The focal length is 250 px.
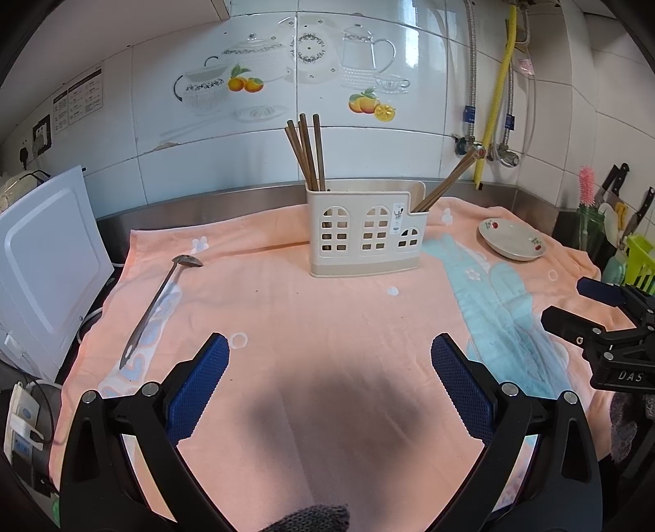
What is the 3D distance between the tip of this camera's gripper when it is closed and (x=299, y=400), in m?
0.15

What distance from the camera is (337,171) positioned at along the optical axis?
1.591ft

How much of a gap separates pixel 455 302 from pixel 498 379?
146mm

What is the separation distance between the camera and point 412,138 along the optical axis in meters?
0.47

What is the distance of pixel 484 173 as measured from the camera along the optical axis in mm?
555

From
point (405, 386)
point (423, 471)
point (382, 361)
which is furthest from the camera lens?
point (382, 361)

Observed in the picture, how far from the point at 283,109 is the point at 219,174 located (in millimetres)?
173

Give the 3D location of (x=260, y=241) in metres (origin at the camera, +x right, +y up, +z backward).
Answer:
(-0.130, 0.043, -0.459)

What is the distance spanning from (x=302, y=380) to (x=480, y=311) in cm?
27.7

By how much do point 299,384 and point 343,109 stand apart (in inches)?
18.05

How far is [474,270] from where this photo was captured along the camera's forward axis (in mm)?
427

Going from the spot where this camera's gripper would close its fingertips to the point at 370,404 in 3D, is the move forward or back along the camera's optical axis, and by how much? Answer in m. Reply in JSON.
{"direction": "forward", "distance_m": 0.096}

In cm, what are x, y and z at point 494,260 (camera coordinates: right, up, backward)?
(34.9, 1.0, -45.4)

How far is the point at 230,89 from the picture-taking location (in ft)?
1.13

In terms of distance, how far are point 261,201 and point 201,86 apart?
26.0cm

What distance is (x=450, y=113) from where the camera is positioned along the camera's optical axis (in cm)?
45.1

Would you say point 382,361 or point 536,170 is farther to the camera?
point 536,170

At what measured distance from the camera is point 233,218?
45.6cm

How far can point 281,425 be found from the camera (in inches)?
8.06

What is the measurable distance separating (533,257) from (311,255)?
470 millimetres

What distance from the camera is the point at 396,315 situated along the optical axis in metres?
0.33

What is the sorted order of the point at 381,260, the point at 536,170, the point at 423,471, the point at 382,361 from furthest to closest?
1. the point at 536,170
2. the point at 381,260
3. the point at 382,361
4. the point at 423,471

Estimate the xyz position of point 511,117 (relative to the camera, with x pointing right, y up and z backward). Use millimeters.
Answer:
(450, 366, -425)

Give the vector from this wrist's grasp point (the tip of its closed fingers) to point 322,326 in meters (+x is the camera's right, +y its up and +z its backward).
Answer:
(-0.010, -0.045, -0.188)

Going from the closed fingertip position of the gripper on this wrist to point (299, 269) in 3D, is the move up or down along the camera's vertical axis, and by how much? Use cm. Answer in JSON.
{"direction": "up", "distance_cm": 2.7}

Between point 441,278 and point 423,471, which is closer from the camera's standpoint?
point 423,471

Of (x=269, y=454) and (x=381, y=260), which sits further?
(x=381, y=260)
